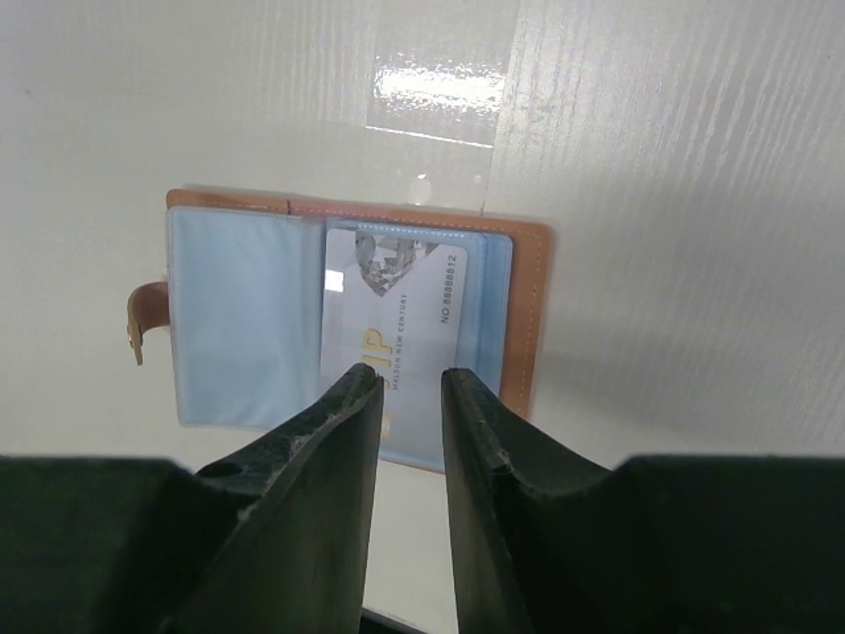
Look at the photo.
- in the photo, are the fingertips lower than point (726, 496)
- No.
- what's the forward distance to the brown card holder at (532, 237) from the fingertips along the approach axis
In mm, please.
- 55 mm from the fingertips.
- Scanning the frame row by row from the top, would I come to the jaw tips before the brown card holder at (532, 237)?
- No.
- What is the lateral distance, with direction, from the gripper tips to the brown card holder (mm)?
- Something like 42 mm to the right.
